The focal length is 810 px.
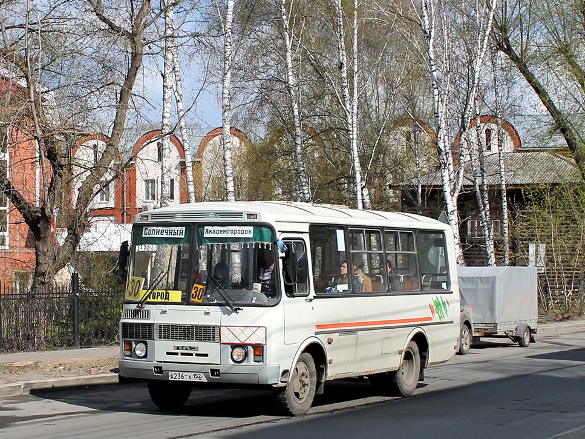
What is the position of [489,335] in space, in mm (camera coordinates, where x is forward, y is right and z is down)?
(21535, 5198, 3063)

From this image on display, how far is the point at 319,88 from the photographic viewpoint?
34.7 metres

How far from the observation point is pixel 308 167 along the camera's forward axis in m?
37.6

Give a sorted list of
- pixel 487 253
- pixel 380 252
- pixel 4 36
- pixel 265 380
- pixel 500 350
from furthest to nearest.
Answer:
pixel 487 253
pixel 500 350
pixel 4 36
pixel 380 252
pixel 265 380

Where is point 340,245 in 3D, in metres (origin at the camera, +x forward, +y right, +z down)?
(11.57, 0.68, 0.37)

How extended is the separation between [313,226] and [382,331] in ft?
7.03

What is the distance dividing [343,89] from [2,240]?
12.0 m

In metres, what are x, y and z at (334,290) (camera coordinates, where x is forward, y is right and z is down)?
(11.24, 0.59, 0.98)

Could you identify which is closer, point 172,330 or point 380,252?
point 172,330

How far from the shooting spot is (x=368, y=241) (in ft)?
40.1

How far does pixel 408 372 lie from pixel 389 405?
1.28m

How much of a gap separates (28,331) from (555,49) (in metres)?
24.2

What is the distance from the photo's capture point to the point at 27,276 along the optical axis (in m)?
23.6

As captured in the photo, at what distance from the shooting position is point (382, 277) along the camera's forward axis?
12.4 metres

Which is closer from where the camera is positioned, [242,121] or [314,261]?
[314,261]

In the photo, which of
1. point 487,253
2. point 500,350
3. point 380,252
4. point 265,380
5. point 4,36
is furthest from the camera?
point 487,253

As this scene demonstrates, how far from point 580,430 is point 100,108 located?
12483 mm

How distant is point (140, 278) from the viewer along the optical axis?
1067 cm

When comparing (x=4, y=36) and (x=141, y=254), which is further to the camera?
(x=4, y=36)

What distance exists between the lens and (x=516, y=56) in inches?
1320

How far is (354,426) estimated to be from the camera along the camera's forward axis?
972 centimetres

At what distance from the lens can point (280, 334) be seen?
9961mm

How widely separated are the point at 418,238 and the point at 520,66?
22123 mm
